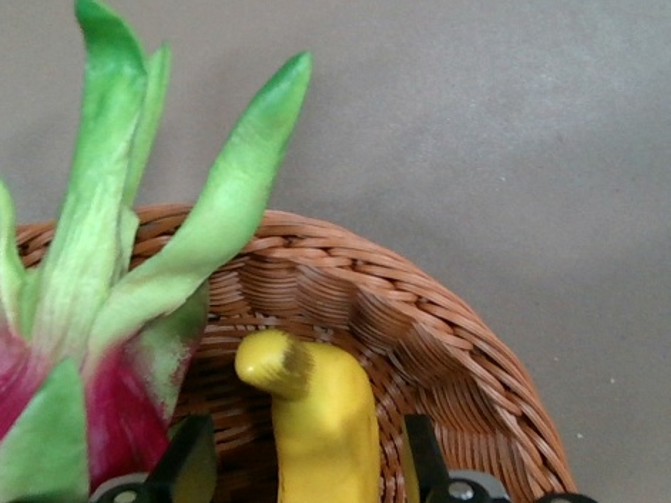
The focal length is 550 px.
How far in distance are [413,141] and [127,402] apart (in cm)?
15.7

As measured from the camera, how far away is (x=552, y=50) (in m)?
0.242

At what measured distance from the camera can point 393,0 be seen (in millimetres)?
239

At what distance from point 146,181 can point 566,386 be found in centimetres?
20.7

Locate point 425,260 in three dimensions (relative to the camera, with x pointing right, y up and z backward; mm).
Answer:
(39, -4, -243)

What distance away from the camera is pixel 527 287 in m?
0.245

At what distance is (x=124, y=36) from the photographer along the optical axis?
130mm

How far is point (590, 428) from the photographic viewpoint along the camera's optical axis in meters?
0.248

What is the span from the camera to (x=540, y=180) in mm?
244

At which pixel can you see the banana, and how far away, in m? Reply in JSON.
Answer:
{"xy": [322, 459], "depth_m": 0.184}

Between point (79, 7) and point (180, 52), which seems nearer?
point (79, 7)

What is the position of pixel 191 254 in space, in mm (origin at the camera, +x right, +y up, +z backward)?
(-35, -1, -135)

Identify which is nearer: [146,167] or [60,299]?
[60,299]

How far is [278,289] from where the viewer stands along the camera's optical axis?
194 millimetres

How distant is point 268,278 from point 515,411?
0.092 metres

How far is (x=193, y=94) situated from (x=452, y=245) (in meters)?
0.130

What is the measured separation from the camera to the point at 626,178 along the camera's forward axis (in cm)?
24.5

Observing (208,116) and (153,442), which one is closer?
(153,442)
